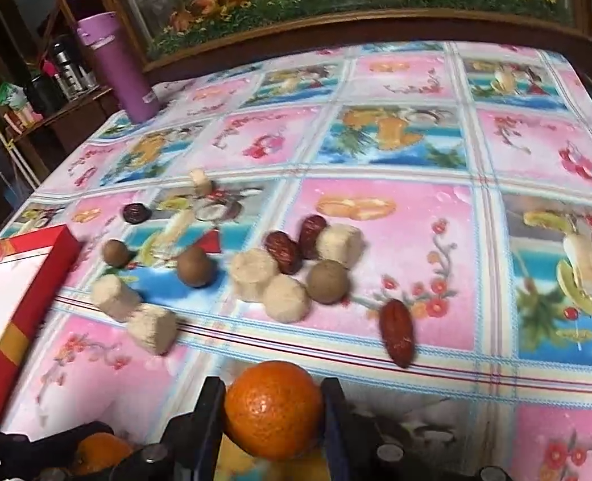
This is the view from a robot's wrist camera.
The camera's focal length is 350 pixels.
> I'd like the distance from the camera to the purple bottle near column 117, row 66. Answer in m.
0.472
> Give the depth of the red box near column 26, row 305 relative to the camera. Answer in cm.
21.3
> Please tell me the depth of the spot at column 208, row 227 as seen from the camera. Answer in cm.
25.5
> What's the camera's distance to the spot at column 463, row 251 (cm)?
18.6
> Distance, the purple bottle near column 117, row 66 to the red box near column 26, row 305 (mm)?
434
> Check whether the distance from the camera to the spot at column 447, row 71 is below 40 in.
Yes.
